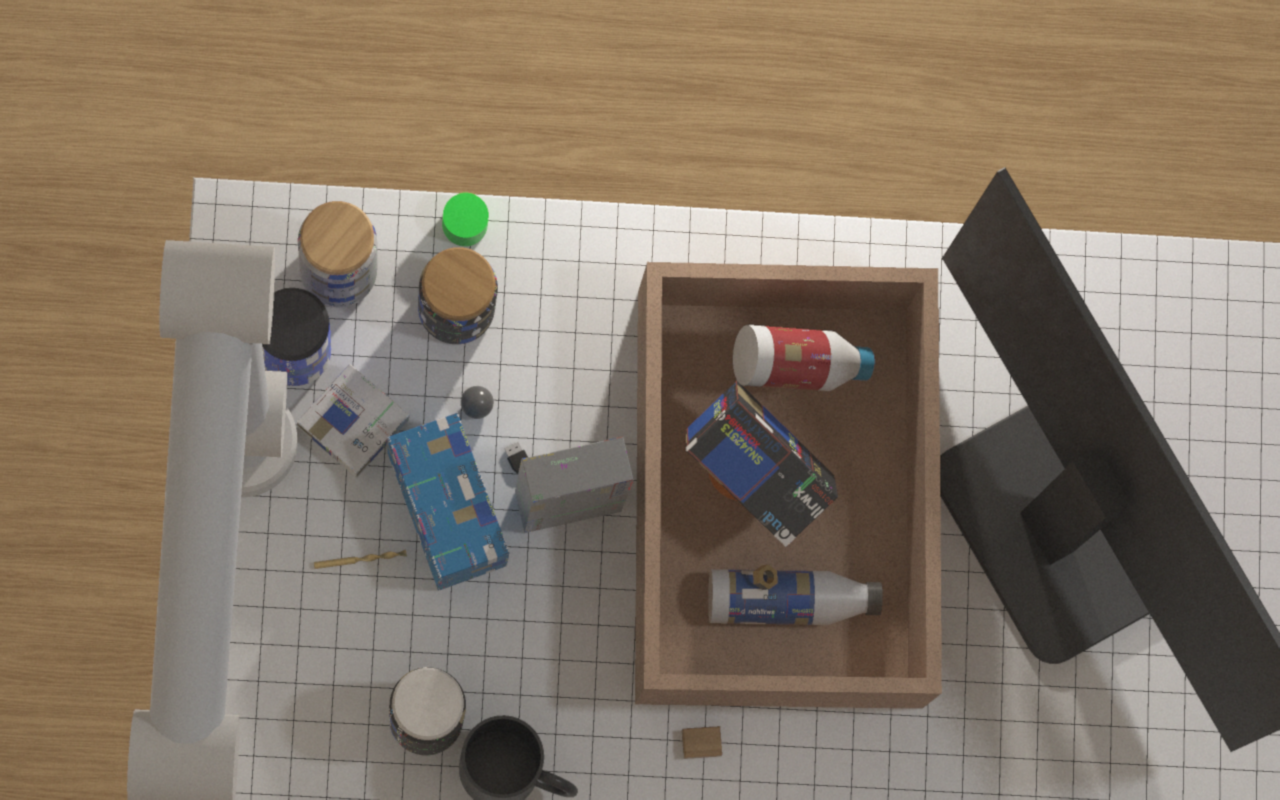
**Question:** I want to know how far the jar at (x=338, y=253) is from the camera.
A. 11.0 ft B. 4.4 ft C. 7.0 ft
**Answer:** A

**Question:** What's the range from the camera to the mug at (x=507, y=762)?
A. 2.9 ft B. 11.2 ft C. 1.5 ft D. 5.7 ft
**Answer:** B

**Question:** Which is closer to where the photo was taken from, the spot at (x=294, y=179) or the spot at (x=411, y=311)?
A. the spot at (x=411, y=311) B. the spot at (x=294, y=179)
**Answer:** A

**Question:** distance from the jar at (x=338, y=253) to the bottle at (x=789, y=598)?
A. 4.1 ft B. 6.5 ft C. 2.6 ft D. 1.7 ft
**Answer:** D

**Question:** Check whether the distance from the camera to the bottle at (x=789, y=598) exceeds 16 ft.
A. No B. Yes
**Answer:** A

**Question:** Using depth, how far is the mug at (x=507, y=762) from the spot at (x=294, y=179)?
A. 3.9 ft B. 6.0 ft C. 1.7 ft D. 2.6 ft
**Answer:** A

